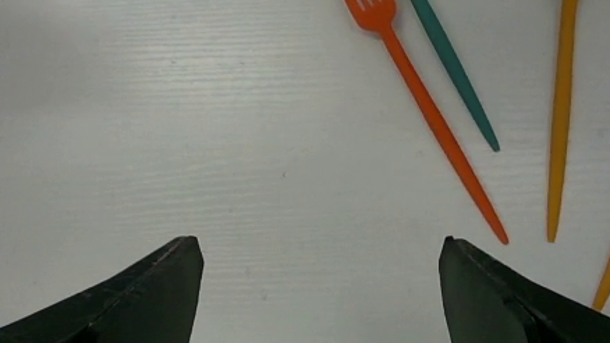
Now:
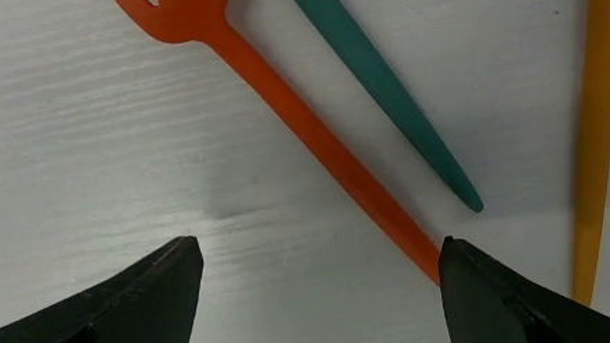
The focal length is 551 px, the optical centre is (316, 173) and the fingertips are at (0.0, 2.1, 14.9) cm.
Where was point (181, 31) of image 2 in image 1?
[371, 24]
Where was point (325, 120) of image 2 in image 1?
[428, 90]
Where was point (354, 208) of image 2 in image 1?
[435, 143]
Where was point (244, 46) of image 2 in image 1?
[396, 40]
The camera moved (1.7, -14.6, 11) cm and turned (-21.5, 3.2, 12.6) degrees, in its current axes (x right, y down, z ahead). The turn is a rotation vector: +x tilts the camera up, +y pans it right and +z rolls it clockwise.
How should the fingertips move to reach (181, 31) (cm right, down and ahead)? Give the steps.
In image 1: (371, 24)
Lens distortion: small
With the camera's turn undone = (371, 24) rotated by (21.5, -3.2, -12.6) degrees = (281, -241)
Disparity in y = -241 - 31 = -272 px
Pixels from centre = -241 - 173 = -414 px
Depth = (focal length * move down - pixels from centre * move ahead) / disparity = (551 * (-14.6) - (-414) * 11) / (-272) = (-8044.6 - (-4554)) / (-272) = -3490.6 / (-272) = 12.8 cm
Right of the camera = (x - centre x) * depth / focal length = (181 - 316) * 12.8 / 551 = -3.1 cm
Down from the camera = (y - centre y) * depth / focal length = (31 - 173) * 12.8 / 551 = -3.3 cm
Offset = (right, down, depth) - fingertips = (-3.1, -3.3, 12.8) - (0.0, 2.1, 14.9) = (-3.1, -5.4, -2.1) cm
Would closing now pinch that exact spot? no
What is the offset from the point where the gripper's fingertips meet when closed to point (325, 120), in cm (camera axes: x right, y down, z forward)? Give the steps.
In image 1: (428, 90)
Lens distortion: small
With the camera's turn undone = (428, 90) rotated by (21.5, -3.2, -12.6) degrees = (362, -166)
Disparity in y = -166 - 120 = -286 px
Pixels from centre = -166 - 173 = -339 px
Depth = (focal length * move down - pixels from centre * move ahead) / disparity = (551 * (-14.6) - (-339) * 11) / (-286) = (-8044.6 - (-3729)) / (-286) = -4315.6 / (-286) = 15.1 cm
Right of the camera = (x - centre x) * depth / focal length = (325 - 316) * 15.1 / 551 = 0.2 cm
Down from the camera = (y - centre y) * depth / focal length = (120 - 173) * 15.1 / 551 = -1.5 cm
Offset = (right, down, depth) - fingertips = (0.2, -1.5, 15.1) - (0.0, 2.1, 14.9) = (0.2, -3.6, 0.2) cm
Would closing now pinch that exact spot? no
